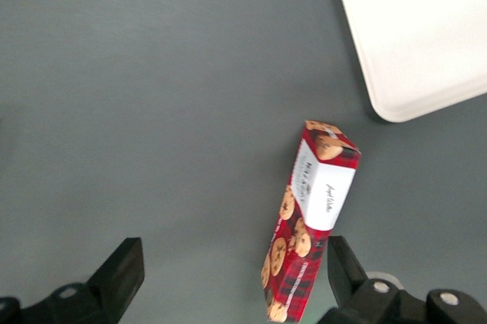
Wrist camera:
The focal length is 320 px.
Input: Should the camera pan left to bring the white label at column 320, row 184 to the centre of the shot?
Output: No.
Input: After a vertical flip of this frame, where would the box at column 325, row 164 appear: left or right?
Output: Right.
